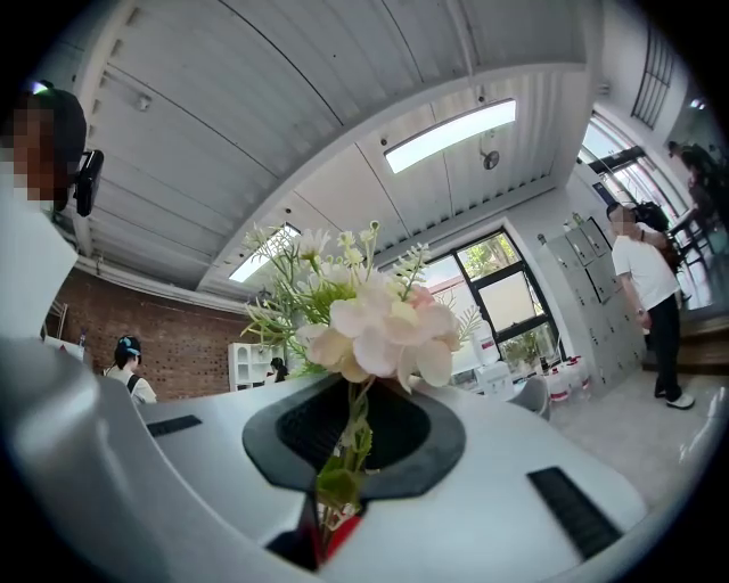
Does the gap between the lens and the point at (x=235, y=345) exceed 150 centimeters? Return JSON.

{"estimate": true}

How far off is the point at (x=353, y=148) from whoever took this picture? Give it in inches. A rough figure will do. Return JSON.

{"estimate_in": 50}

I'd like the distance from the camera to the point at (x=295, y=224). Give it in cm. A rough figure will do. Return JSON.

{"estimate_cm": 190}

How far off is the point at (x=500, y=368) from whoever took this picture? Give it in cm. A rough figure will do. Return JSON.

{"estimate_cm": 142}

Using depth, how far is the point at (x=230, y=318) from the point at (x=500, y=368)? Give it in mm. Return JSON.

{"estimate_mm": 4141}

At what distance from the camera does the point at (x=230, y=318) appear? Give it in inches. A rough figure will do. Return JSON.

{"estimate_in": 109}

